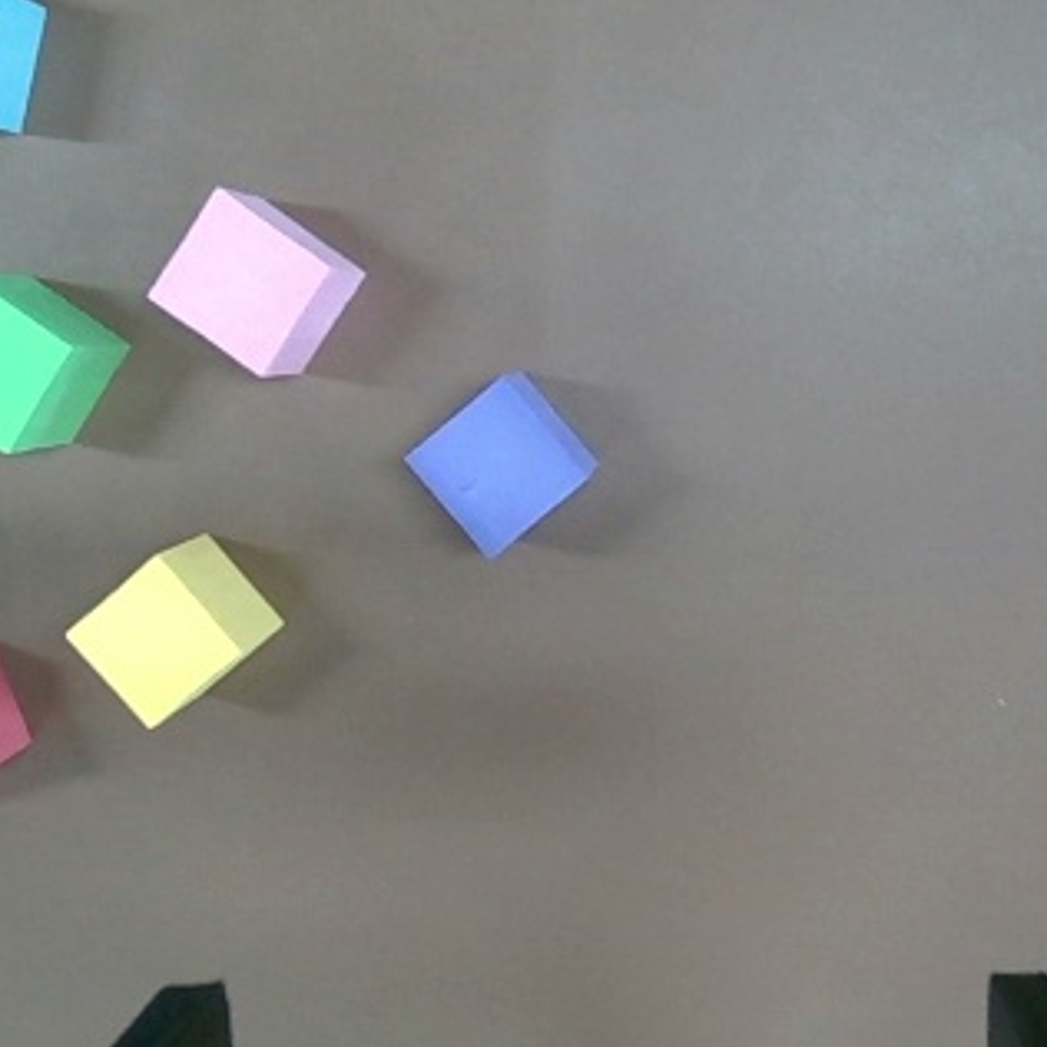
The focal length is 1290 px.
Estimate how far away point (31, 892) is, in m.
0.680
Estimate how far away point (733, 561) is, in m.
0.644
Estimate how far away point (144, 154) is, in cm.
61.7
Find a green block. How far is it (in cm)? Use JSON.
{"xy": [14, 362], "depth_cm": 57.0}
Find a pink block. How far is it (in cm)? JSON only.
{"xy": [250, 279], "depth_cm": 56.7}
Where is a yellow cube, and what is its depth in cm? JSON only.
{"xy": [164, 641], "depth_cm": 59.1}
